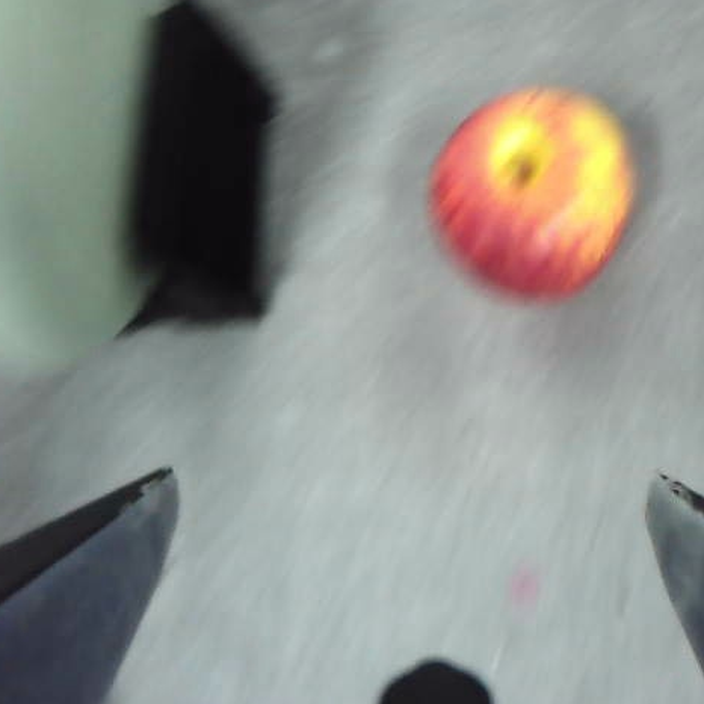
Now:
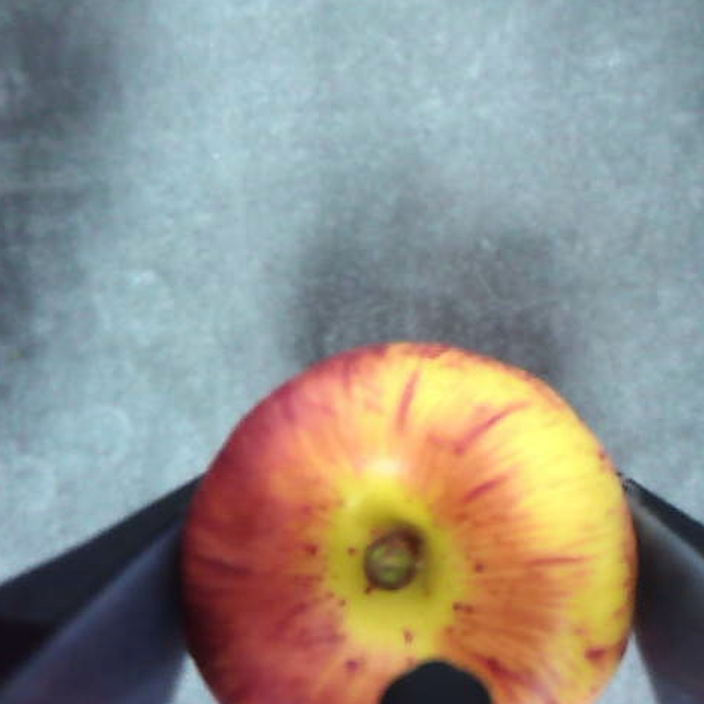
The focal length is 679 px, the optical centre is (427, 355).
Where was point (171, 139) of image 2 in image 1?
[404, 76]
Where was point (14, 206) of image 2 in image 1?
[319, 111]
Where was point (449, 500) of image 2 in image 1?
[541, 139]
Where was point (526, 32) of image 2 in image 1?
[590, 18]
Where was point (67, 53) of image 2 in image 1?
[353, 39]
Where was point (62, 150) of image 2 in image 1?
[347, 84]
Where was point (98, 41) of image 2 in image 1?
[370, 33]
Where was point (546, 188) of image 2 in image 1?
[598, 89]
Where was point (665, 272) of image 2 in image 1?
[659, 126]
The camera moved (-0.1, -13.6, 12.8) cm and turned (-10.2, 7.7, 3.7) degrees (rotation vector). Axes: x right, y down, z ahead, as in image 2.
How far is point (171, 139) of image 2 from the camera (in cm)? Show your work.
In image 1: (404, 76)
Lens distortion: small
Without the rotation = (404, 76) rotated by (10.2, -7.7, -3.7) degrees = (280, -79)
Parallax in y = -79 - 139 = -218 px
Pixels from centre = -79 - 355 = -434 px
Depth = (focal length · move down - pixels from centre · move ahead) / parallax = (679 · (-13.6) - (-434) · 12.8) / (-218) = (-9234.4 - (-5555.2)) / (-218) = -3679.2 / (-218) = 16.9 cm
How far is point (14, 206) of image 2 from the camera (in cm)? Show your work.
In image 1: (319, 111)
Lens distortion: small
Without the rotation = (319, 111) rotated by (10.2, -7.7, -3.7) degrees = (187, -36)
Parallax in y = -36 - 206 = -242 px
Pixels from centre = -36 - 355 = -391 px
Depth = (focal length · move down - pixels from centre · move ahead) / parallax = (679 · (-13.6) - (-391) · 12.8) / (-242) = (-9234.4 - (-5004.8)) / (-242) = -4229.6 / (-242) = 17.5 cm
